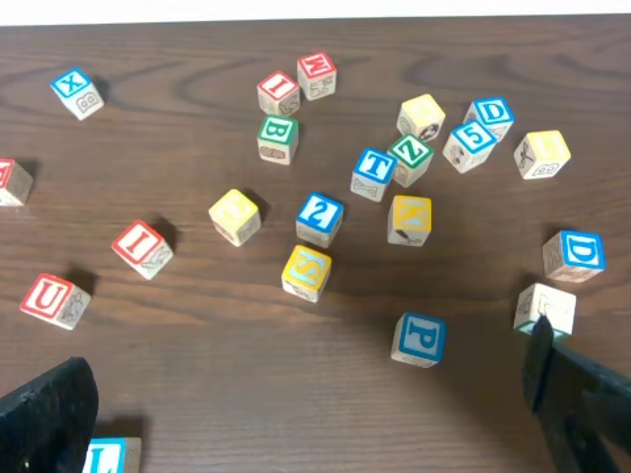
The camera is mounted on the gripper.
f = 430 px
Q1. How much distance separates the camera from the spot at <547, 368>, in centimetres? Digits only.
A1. 8.6

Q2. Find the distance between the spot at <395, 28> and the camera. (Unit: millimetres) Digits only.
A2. 485

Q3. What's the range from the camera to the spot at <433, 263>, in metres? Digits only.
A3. 0.359

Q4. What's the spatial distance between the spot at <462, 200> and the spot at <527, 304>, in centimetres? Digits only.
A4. 10.8

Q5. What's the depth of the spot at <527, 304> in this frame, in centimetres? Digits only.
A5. 32.3

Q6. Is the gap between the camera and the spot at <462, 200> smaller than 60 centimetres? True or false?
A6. true

